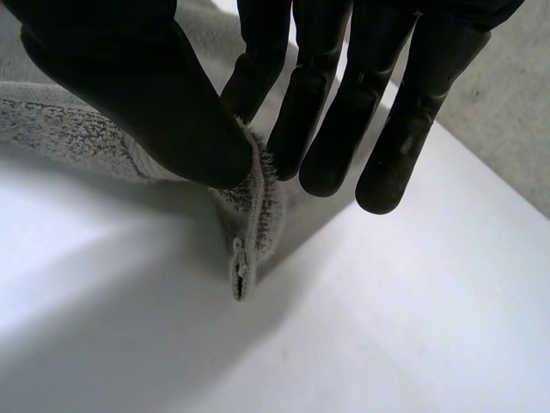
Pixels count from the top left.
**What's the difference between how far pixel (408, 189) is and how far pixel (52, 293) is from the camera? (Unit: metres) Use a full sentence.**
How much farther pixel (408, 189) is than pixel (52, 293) from the camera: 0.230m.

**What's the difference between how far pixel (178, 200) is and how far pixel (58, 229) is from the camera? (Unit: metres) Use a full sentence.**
How much farther pixel (178, 200) is than pixel (58, 229) from the camera: 0.044m.

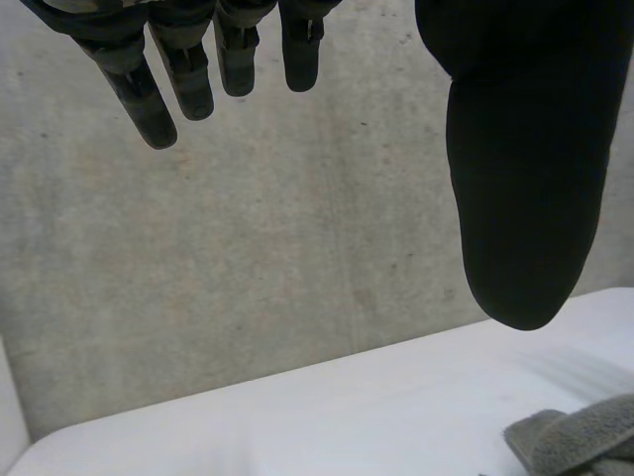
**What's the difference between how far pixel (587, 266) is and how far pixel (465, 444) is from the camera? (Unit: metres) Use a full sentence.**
How much farther pixel (587, 266) is than pixel (465, 444) from the camera: 0.411m.

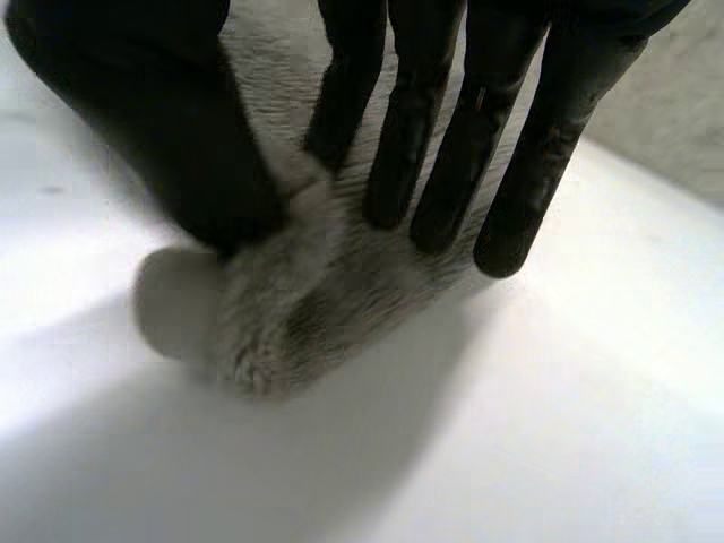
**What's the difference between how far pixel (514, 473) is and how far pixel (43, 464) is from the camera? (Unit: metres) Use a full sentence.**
How much farther pixel (514, 473) is than pixel (43, 464) from the camera: 0.057m.

